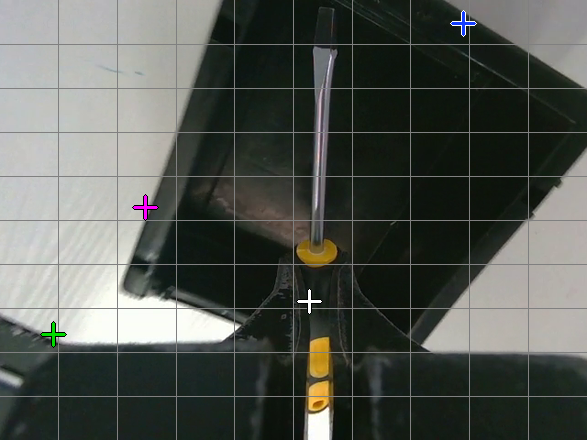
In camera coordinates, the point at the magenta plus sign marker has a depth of 23.1 centimetres.
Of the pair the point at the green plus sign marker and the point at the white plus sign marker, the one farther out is the point at the green plus sign marker.
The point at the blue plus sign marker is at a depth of 10.2 centimetres.
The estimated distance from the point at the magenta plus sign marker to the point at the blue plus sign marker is 18.8 centimetres.
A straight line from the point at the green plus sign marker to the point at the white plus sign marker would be 25.7 centimetres long.
